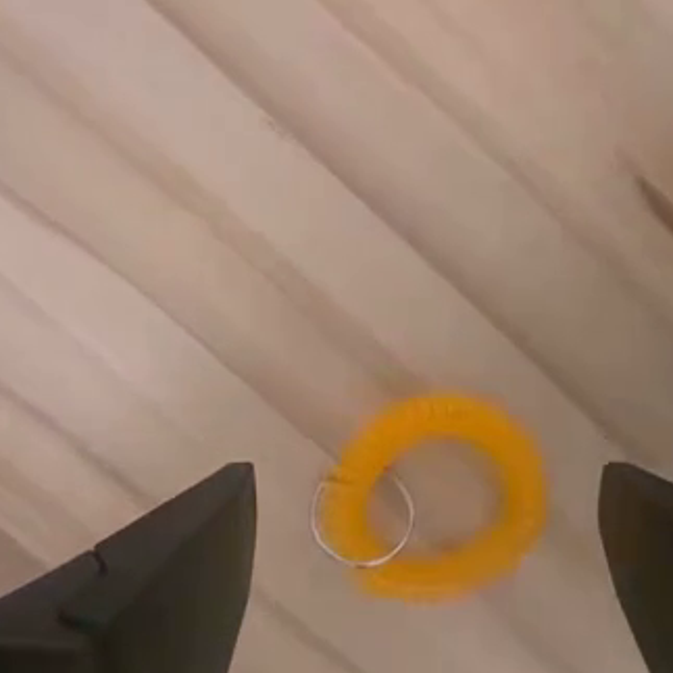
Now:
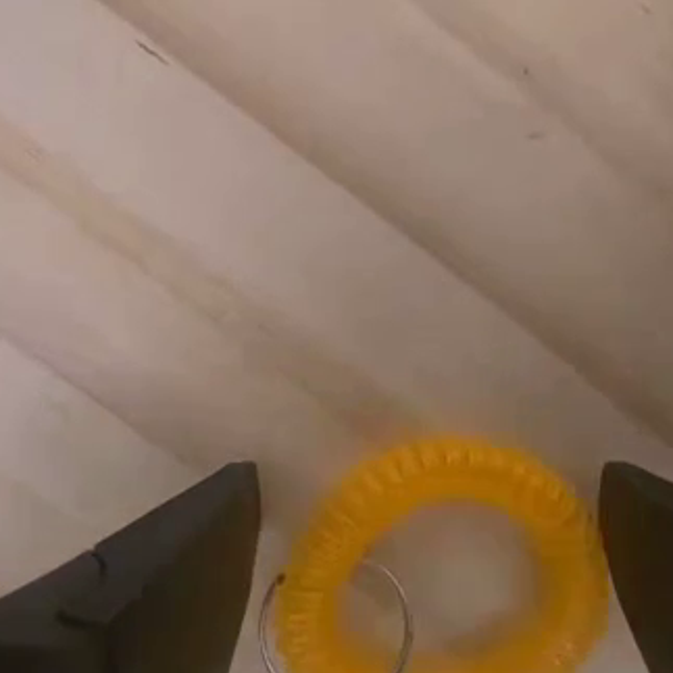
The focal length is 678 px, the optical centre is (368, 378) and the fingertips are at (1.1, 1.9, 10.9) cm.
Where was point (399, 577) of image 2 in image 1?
[404, 485]
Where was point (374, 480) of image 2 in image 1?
[394, 418]
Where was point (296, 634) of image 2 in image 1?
[333, 513]
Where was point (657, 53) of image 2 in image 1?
[596, 159]
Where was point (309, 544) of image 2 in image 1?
[344, 454]
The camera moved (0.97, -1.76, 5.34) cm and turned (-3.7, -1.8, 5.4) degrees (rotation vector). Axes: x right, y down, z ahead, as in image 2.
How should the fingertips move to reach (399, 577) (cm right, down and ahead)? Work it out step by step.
Match in image 1: (404, 485)
Lens distortion: small
Corrected for the turn = (404, 485) rotated by (3.7, 1.8, -5.4) degrees = (433, 436)
Parallax in y = 436 - 577 = -141 px
Pixels from centre = 436 - 378 = 58 px
Depth = (focal length * move down - pixels from centre * move ahead) / parallax = (678 * (-1.76) - 58 * 5.34) / (-141) = (-1193.28 - 309.72) / (-141) = -1503 / (-141) = 10.7 cm
Right of the camera = (x - centre x) * depth / focal length = (399 - 368) * 10.7 / 678 = 0.5 cm
Down from the camera = (y - centre y) * depth / focal length = (577 - 378) * 10.7 / 678 = 3.1 cm
Offset = (right, down, depth) - fingertips = (0.5, 3.1, 10.7) - (1.1, 1.9, 10.9) = (-0.6, 1.2, -0.2) cm
Between the fingers? maybe
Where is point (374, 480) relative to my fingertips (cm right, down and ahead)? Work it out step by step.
Match in image 1: (394, 418)
Lens distortion: small
Corrected for the turn = (394, 418) rotated by (3.7, 1.8, -5.4) degrees = (417, 371)
Parallax in y = 371 - 480 = -109 px
Pixels from centre = 371 - 378 = -7 px
Depth = (focal length * move down - pixels from centre * move ahead) / parallax = (678 * (-1.76) - (-7) * 5.34) / (-109) = (-1193.28 - (-37.38)) / (-109) = -1155.9 / (-109) = 10.6 cm
Right of the camera = (x - centre x) * depth / focal length = (374 - 368) * 10.6 / 678 = 0.1 cm
Down from the camera = (y - centre y) * depth / focal length = (480 - 378) * 10.6 / 678 = 1.6 cm
Offset = (right, down, depth) - fingertips = (0.1, 1.6, 10.6) - (1.1, 1.9, 10.9) = (-1.0, -0.3, -0.3) cm
Between the fingers? yes
